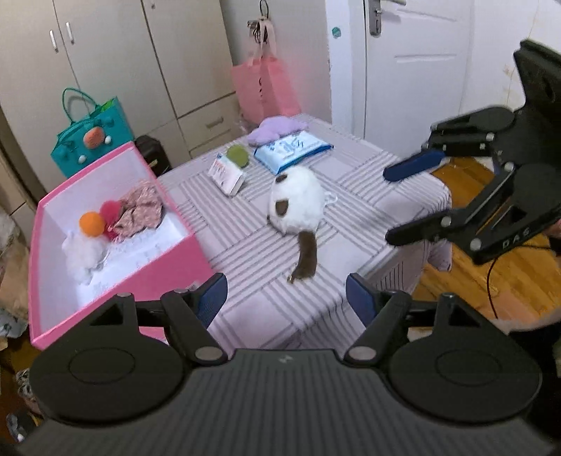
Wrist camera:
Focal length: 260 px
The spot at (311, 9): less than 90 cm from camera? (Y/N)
Y
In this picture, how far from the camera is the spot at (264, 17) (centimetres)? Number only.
73.5
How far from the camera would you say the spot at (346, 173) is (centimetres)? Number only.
42.0
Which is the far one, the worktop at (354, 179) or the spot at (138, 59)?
spot at (138, 59)
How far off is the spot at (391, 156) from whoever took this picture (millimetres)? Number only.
446
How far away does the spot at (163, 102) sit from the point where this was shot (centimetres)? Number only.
98.3
